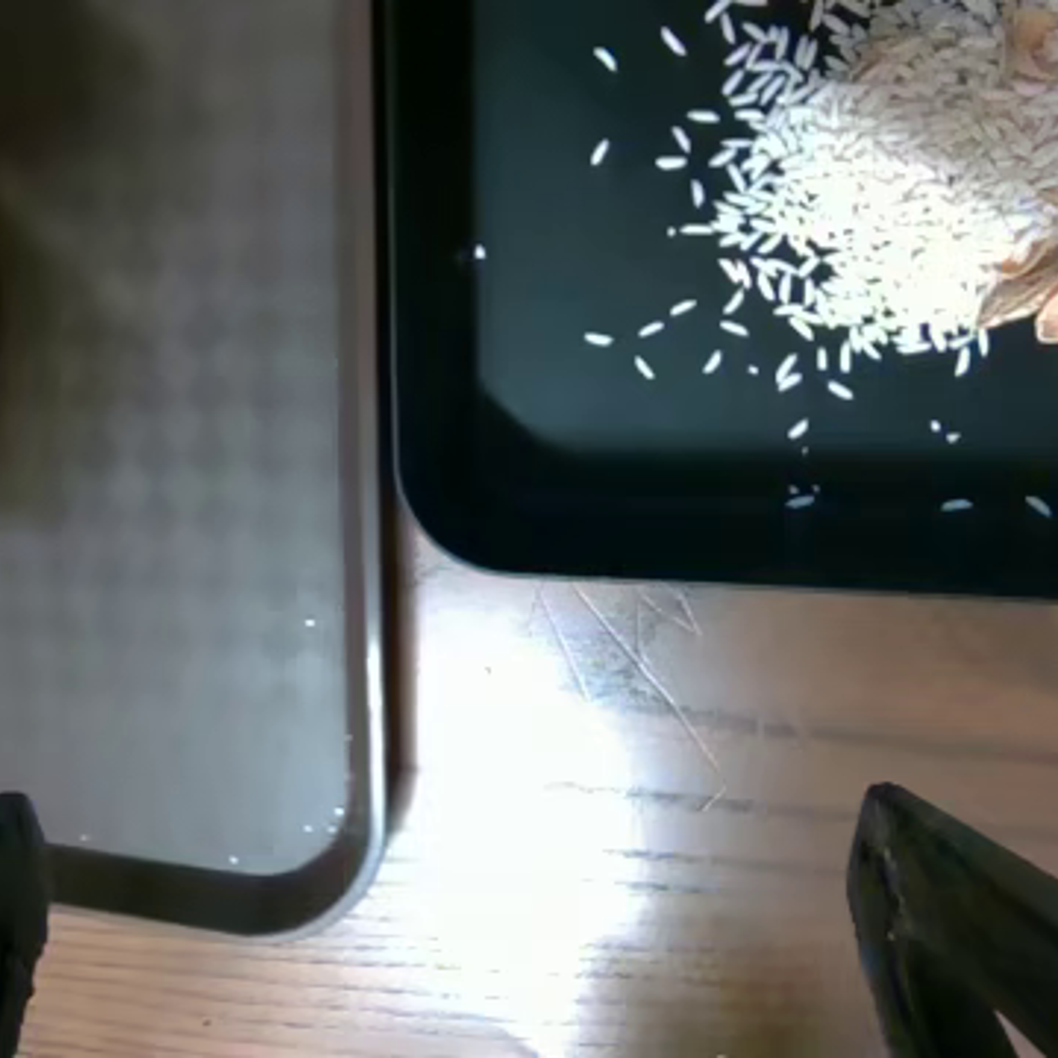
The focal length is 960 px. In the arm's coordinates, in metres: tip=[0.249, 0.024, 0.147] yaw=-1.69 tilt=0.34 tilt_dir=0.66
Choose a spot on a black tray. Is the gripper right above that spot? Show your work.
Black tray: at (586, 471)
Where the gripper would land: (562, 585)
Offset right in the image ≈ 0.002 m
Offset up in the image ≈ 0.020 m
Image right, in the arm's axes = (cos(yaw), sin(yaw)) = (cos(-1.69), sin(-1.69)) = (-0.119, -0.993)
Image up, in the arm's axes = (-sin(yaw), cos(yaw)) = (0.993, -0.119)
Move = offset right × image right + offset up × image up = 0.002 × (-0.119, -0.993) + 0.020 × (0.993, -0.119) = (0.020, -0.004) m
Target = tip + move = (0.249, 0.024) + (0.020, -0.004) = (0.269, 0.020) m
Length of the move = √(0.020² + (-0.004)²) = 0.02040 m
Lined up (within 0.02 m)? 0.02040 ≥ 0.02, so no
